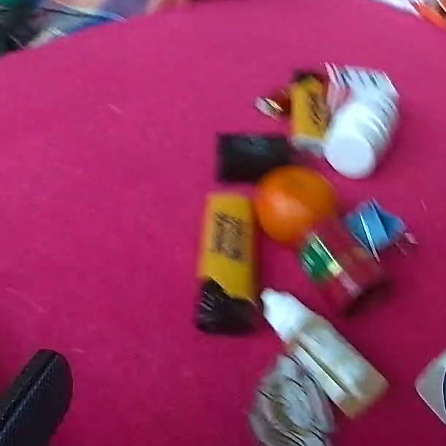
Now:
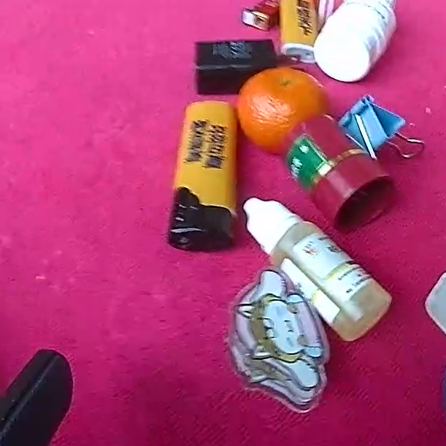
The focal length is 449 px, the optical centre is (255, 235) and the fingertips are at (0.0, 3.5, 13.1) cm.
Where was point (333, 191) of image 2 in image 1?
[340, 288]
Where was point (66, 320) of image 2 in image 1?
[102, 390]
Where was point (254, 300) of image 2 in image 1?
[271, 381]
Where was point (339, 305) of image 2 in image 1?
[344, 388]
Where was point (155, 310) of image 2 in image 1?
[183, 386]
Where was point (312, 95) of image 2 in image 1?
[323, 196]
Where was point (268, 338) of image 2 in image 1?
[283, 414]
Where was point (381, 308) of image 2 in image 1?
[379, 390]
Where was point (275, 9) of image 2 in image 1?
[287, 99]
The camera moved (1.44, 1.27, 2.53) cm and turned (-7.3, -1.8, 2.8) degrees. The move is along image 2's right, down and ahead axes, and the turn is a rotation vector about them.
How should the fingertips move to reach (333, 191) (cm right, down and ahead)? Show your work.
Same point in image 1: (340, 288)
Lens distortion: small
Without the rotation = (340, 288) rotated by (7.3, 1.8, -2.8) degrees = (355, 226)
Parallax in y = 226 - 191 = 35 px
Pixels from centre = 226 - 235 = -9 px
Depth = (focal length * move down - pixels from centre * move ahead) / parallax = (449 * 1.27 - (-9) * 2.53) / 35 = (570.23 - (-22.77)) / 35 = 593 / 35 = 16.9 cm
Right of the camera = (x - centre x) * depth / focal length = (333 - 255) * 16.9 / 449 = 2.9 cm
Down from the camera = (y - centre y) * depth / focal length = (191 - 235) * 16.9 / 449 = -1.7 cm
Offset = (right, down, depth) - fingertips = (2.9, -1.7, 16.9) - (0.0, 3.5, 13.1) = (2.9, -5.2, 3.8) cm
Would closing now pinch that exact spot? no
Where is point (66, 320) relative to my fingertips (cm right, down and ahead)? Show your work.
Same point in image 1: (102, 390)
Lens distortion: large, but it mostly cancels out here
Without the rotation = (102, 390) rotated by (7.3, 1.8, -2.8) degrees = (129, 334)
Parallax in x = 129 - 66 = 63 px
Pixels from centre = 129 - 255 = -126 px
Depth = (focal length * move right - pixels from centre * move ahead) / parallax = (449 * 1.44 - (-126) * 2.53) / 63 = (646.56 - (-318.78)) / 63 = 965.34 / 63 = 15.3 cm
Right of the camera ≈ -7.0 cm
Down from the camera ≈ 3.1 cm
Offset = (right, down, depth) - fingertips = (-7.0, 3.1, 15.3) - (0.0, 3.5, 13.1) = (-7.0, -0.4, 2.2) cm
Would closing now pinch that exact spot? no
